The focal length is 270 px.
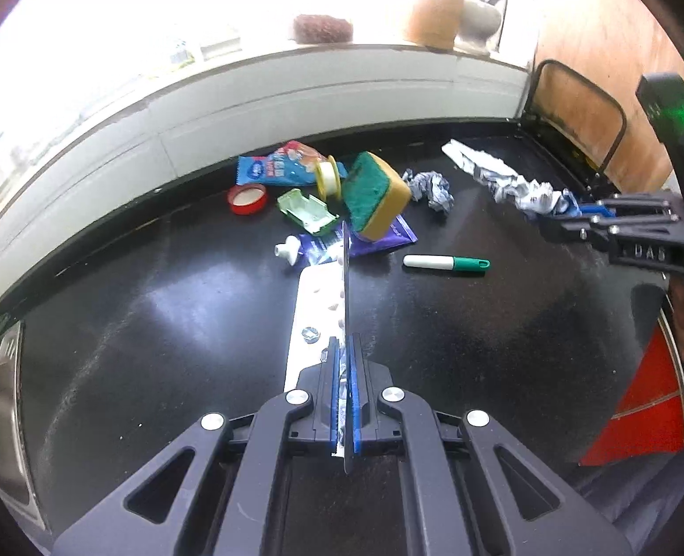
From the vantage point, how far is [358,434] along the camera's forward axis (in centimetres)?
6.8

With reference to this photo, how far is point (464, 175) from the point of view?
1.191 ft

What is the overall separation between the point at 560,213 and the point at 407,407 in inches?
6.94

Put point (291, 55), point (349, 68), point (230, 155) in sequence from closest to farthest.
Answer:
point (291, 55)
point (349, 68)
point (230, 155)

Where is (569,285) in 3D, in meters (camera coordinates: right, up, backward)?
(0.300, -0.011, -0.263)

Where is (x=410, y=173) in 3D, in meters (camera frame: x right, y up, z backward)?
(0.089, 0.135, -0.324)

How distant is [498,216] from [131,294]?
0.49 metres

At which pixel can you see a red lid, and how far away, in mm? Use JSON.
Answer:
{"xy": [248, 198], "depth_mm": 311}

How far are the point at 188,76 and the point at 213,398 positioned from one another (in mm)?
340

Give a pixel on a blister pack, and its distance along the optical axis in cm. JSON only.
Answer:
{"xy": [315, 308], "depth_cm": 15.2}

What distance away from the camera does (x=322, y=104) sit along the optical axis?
30.8 cm

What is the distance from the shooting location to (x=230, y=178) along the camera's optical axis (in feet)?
1.08

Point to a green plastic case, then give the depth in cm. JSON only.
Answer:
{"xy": [308, 211], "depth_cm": 28.9}

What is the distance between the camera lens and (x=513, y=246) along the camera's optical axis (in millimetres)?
293

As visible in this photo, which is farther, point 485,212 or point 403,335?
point 485,212

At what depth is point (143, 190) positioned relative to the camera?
28.8cm

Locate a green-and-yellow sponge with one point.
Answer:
(375, 195)

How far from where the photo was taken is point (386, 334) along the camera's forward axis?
0.780 feet

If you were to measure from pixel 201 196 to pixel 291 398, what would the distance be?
34.6cm

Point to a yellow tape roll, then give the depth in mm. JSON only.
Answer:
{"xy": [328, 176], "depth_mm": 284}

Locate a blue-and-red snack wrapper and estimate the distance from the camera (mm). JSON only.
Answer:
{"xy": [278, 167], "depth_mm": 313}

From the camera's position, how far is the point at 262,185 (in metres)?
0.32

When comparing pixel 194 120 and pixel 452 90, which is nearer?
pixel 194 120
